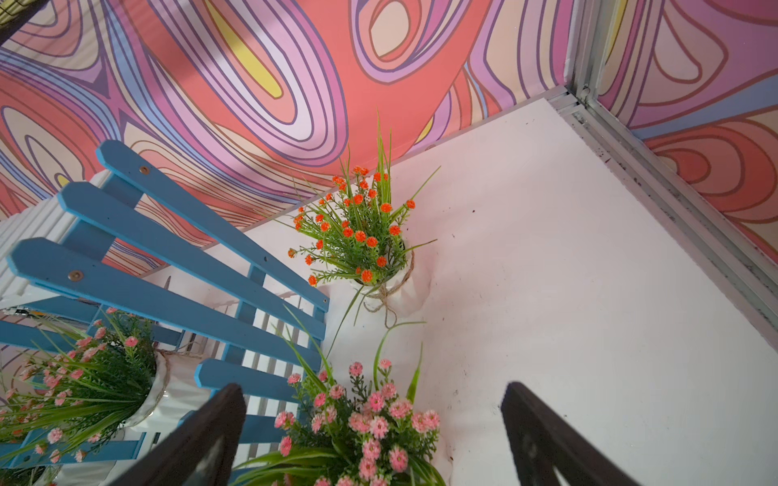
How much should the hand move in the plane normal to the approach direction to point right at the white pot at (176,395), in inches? left by 10.4, down by 9.5
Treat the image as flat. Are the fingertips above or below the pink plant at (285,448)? above
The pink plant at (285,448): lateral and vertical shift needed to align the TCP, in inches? left by 2.5, down by 4.6
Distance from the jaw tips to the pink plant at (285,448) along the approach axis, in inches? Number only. 1.8
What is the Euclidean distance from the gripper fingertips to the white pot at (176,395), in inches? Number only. 15.7
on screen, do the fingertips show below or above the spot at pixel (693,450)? above
